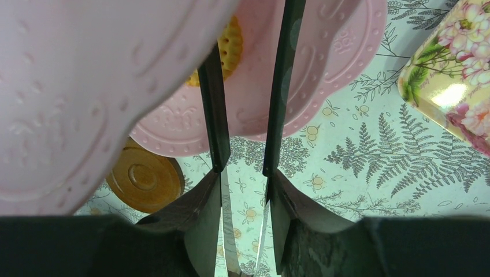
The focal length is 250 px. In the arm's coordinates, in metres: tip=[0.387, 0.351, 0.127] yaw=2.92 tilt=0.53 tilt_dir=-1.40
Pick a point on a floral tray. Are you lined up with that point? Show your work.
Floral tray: at (444, 76)
Going straight down, the gripper lands at: (272, 115)
Offset right in the picture ≈ 0.145 m
Offset up in the picture ≈ 0.044 m
Picture right, in the arm's axes = (cos(yaw), sin(yaw)) = (cos(2.92), sin(2.92)) = (-0.976, 0.220)
Picture up, in the arm's axes = (-sin(yaw), cos(yaw)) = (-0.220, -0.976)
Move = offset right × picture right + offset up × picture up = 0.145 × (-0.976, 0.220) + 0.044 × (-0.220, -0.976) = (-0.151, -0.011) m
Goal = tip + move = (0.387, 0.351) + (-0.151, -0.011) = (0.236, 0.340) m
Length of the move = √((-0.151)² + (-0.011)²) = 0.151 m
Lined up (within 0.02 m)? 0.151 ≥ 0.02, so no
